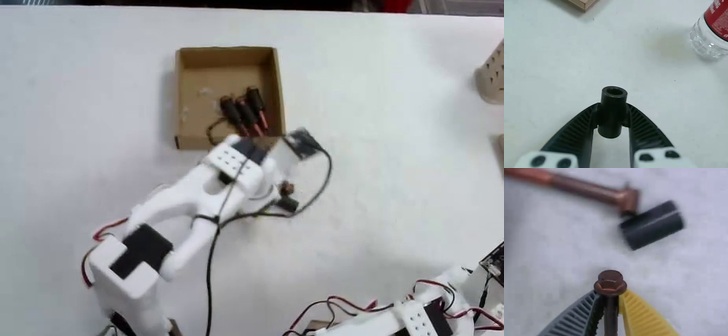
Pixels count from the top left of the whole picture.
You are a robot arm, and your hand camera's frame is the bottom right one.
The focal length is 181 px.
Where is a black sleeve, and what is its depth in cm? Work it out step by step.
Pixel: (651, 230)
Opposite edges: (625, 238), (679, 212)
Apparent size = sqrt((679 - 625)**2 + (238 - 212)**2) = 60 px
True size ~ 3.8 cm
Depth = focal length * true size / apparent size = 181 * 3.8 / 60 = 11.5 cm
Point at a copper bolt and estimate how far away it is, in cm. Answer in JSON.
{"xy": [610, 283], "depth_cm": 11.8}
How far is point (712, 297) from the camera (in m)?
0.15
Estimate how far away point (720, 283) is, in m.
0.14
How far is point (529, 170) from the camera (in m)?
0.11
